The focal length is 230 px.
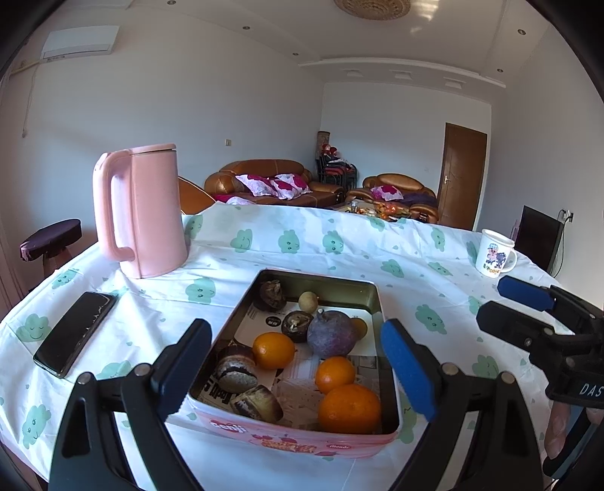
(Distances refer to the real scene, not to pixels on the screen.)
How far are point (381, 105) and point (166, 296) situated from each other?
192.39 inches

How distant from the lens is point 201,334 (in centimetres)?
9.3

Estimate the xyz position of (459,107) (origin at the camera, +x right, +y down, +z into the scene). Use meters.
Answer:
(3.086, -2.834, 2.807)

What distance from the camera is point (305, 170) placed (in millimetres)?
3874

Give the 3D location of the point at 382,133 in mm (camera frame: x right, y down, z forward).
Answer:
(1694, -2441, 3797)

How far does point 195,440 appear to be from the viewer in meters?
0.125

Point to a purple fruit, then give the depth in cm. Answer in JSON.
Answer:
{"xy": [332, 333], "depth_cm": 20.0}

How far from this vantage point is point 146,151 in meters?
0.263

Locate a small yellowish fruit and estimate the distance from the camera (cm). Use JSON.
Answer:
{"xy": [307, 301], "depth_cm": 27.6}

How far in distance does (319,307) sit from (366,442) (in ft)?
0.654

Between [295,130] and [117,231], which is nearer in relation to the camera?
[117,231]

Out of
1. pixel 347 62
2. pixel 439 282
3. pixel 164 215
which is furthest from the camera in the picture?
pixel 347 62

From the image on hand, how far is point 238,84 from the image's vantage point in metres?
2.398

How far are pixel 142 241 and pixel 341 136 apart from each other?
481.5cm

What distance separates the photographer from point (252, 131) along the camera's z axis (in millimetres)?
2943

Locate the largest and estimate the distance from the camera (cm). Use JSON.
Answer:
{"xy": [349, 408], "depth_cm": 13.2}

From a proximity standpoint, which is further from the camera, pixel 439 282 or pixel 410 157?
pixel 410 157

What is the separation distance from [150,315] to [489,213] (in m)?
4.514

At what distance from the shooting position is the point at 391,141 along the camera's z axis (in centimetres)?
376.1

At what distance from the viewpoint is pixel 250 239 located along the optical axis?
1.514 feet
